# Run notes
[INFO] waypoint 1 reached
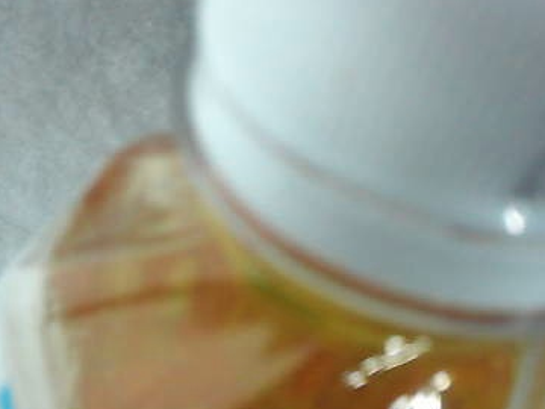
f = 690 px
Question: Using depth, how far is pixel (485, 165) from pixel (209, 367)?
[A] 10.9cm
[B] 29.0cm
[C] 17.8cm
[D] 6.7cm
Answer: [A] 10.9cm

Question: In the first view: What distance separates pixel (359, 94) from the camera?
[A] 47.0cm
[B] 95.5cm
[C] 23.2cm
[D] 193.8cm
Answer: [C] 23.2cm

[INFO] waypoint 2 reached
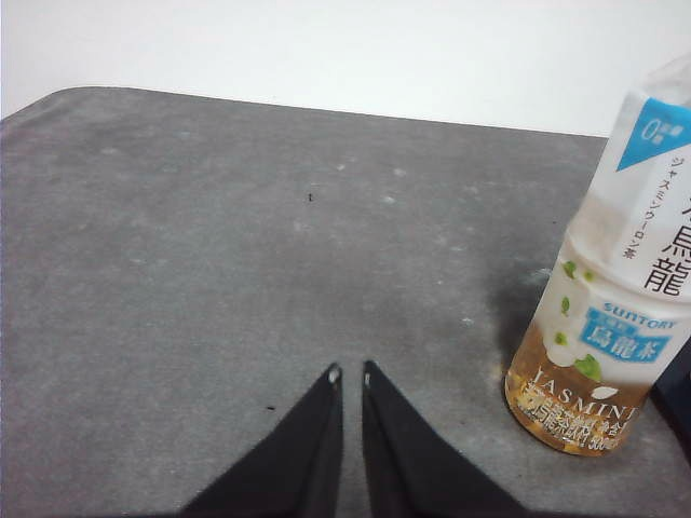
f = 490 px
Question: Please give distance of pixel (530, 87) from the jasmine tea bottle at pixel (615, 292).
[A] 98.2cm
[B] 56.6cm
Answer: [B] 56.6cm

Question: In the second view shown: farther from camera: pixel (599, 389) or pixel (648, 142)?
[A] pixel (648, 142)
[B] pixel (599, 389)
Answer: [B] pixel (599, 389)

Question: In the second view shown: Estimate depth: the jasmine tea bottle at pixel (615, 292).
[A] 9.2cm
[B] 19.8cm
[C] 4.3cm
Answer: [B] 19.8cm

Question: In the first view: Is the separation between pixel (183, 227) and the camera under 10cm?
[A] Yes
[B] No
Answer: [B] No

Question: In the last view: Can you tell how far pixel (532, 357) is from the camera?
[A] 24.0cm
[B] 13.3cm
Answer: [A] 24.0cm

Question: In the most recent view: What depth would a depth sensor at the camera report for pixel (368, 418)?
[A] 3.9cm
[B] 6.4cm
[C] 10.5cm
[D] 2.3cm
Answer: [C] 10.5cm

